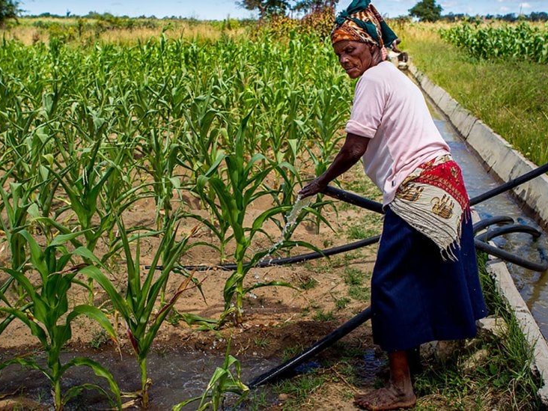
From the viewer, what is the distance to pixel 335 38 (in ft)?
8.47

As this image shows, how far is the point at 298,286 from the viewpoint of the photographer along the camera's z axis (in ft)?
12.9

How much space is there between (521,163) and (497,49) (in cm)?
1089

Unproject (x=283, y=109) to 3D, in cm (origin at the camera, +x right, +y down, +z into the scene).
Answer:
(9, -91, 611)

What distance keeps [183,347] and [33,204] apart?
3.47ft

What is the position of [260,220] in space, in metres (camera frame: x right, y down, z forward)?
(-0.07, 0.08, 3.29)

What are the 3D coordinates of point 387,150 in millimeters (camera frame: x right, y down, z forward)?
(462, -222, 2590)

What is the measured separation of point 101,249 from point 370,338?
183 centimetres

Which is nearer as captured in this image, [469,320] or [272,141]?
[469,320]

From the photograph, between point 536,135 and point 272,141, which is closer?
point 272,141

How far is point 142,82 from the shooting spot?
22.3ft

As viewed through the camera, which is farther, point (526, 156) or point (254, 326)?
point (526, 156)

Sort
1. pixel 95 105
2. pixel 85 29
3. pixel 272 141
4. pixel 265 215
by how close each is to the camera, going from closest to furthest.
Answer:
pixel 265 215, pixel 272 141, pixel 95 105, pixel 85 29

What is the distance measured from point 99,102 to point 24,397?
361cm

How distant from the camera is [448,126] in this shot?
10367mm

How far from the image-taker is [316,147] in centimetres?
740

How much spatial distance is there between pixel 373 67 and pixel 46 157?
2415 millimetres

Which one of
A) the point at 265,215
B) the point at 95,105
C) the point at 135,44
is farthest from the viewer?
the point at 135,44

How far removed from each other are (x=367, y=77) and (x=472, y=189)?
448 centimetres

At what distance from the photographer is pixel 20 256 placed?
315cm

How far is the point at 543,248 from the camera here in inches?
178

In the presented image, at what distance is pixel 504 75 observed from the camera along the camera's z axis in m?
11.1

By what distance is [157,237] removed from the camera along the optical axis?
4.44m
